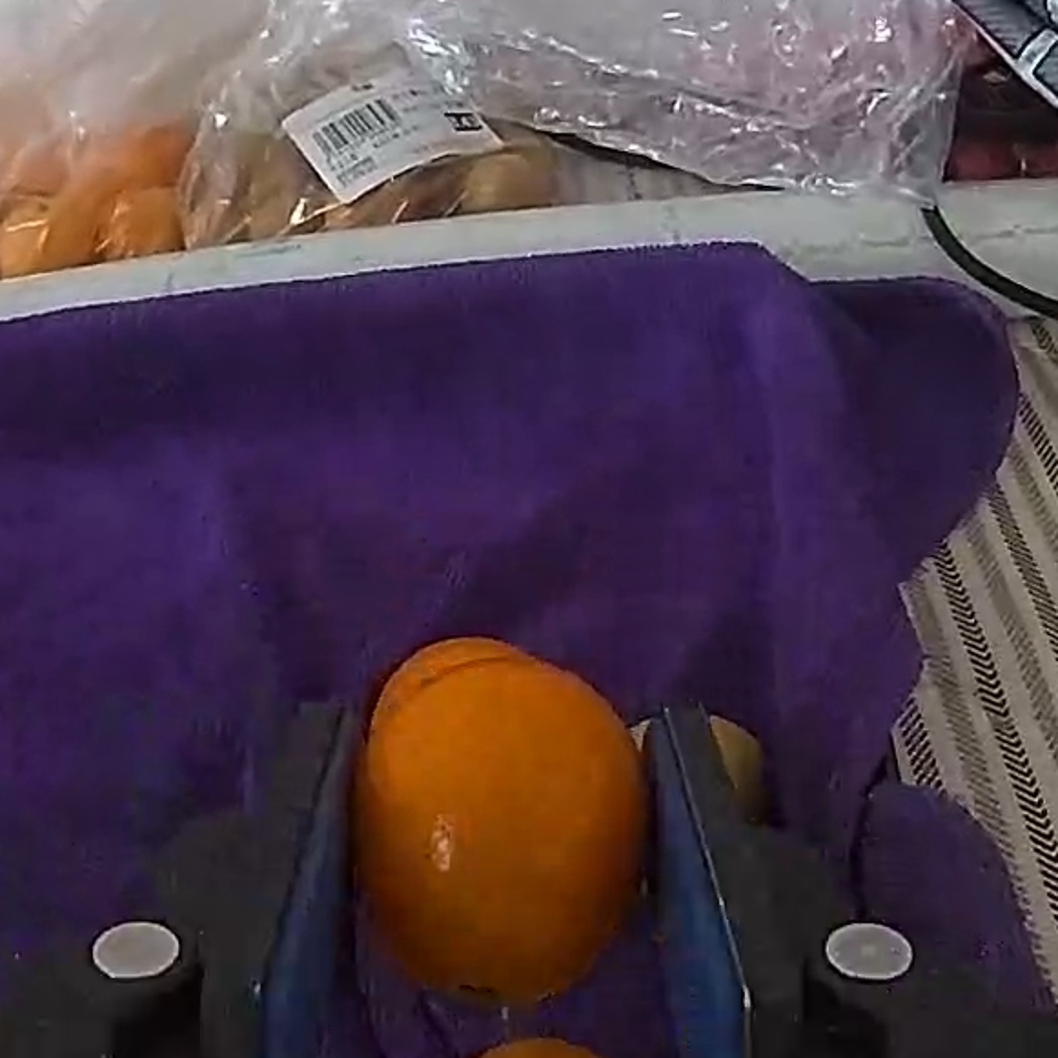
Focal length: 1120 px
I'm about to grab the large orange near x=503, y=813. How wide is it? -> 0.028 meters.
What's the depth of the large orange near x=503, y=813 in this frame? -> 0.101 meters.
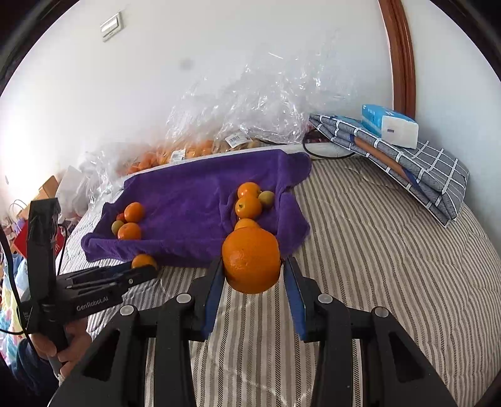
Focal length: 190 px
What's the depth of the large orange near x=251, y=253 in this frame? -> 0.110 meters.
